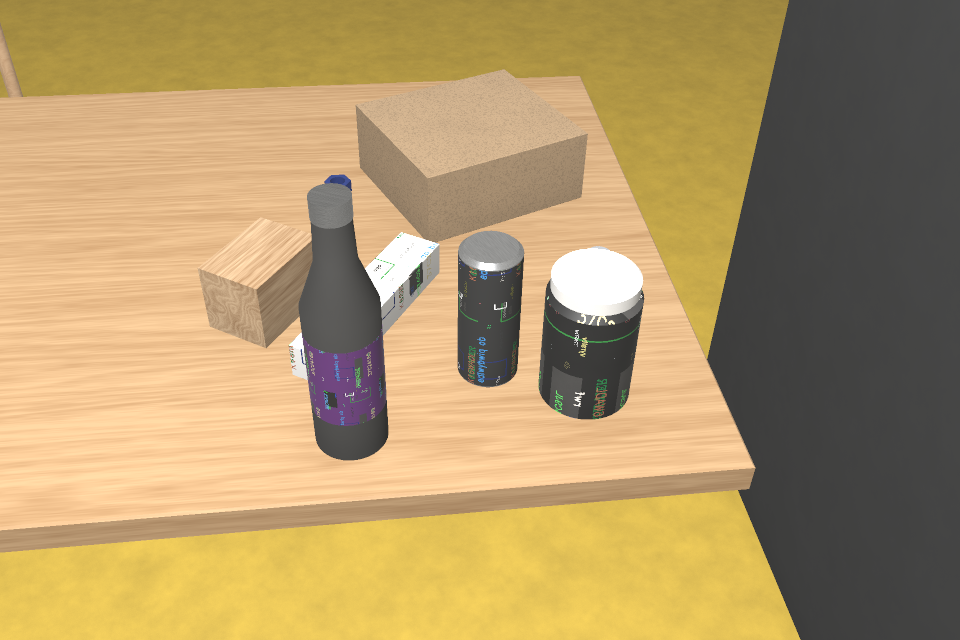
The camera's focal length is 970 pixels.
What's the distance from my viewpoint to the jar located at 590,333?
74.6 cm

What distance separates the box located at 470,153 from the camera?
98.9 cm

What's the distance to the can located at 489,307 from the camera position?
78.0 cm

